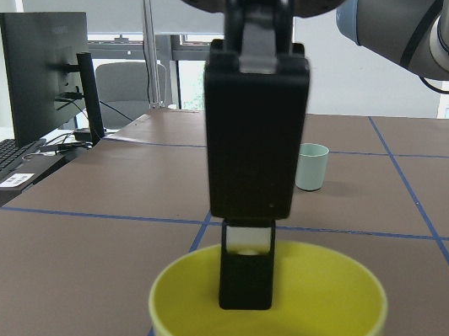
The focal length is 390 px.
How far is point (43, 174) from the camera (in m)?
0.991
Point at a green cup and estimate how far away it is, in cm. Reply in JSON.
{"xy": [311, 167], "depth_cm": 80.6}
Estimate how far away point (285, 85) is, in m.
0.098
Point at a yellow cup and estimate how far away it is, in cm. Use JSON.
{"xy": [273, 308], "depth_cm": 19.2}
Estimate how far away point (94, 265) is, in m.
0.579
